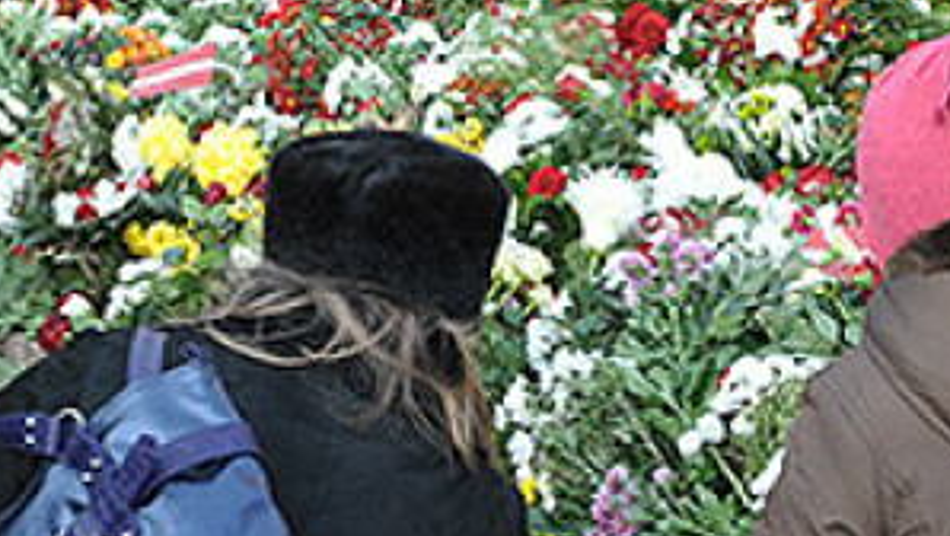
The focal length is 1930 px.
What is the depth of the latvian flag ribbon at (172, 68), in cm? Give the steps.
Edge pixels: (129, 92), (215, 59)
Physical size ≈ 19.7 cm
Size in pixels = √((215 - 129)² + (92 - 59)²) = 92 px
Depth = focal length · physical size / size in pixels = 1930 · 19.7 / 92 = 413.3 cm
